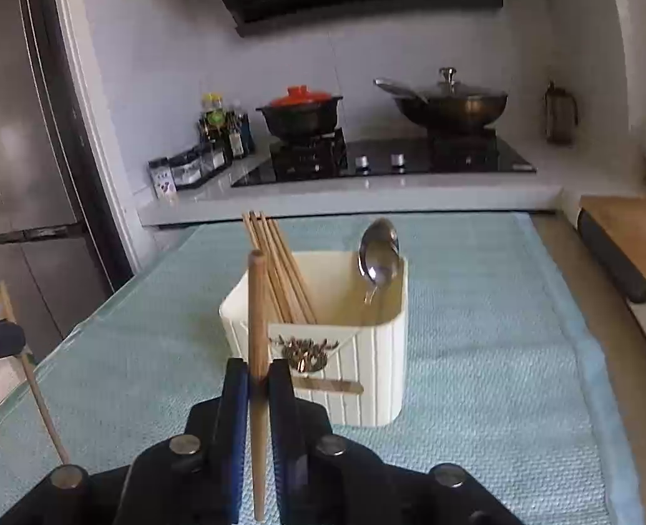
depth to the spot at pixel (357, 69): 1182 millimeters
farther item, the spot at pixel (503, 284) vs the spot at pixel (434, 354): The spot at pixel (503, 284)
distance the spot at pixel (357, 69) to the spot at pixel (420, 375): 1098 millimeters
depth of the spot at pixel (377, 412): 330 millimeters
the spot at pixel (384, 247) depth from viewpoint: 369 millimeters
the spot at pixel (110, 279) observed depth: 996 millimeters
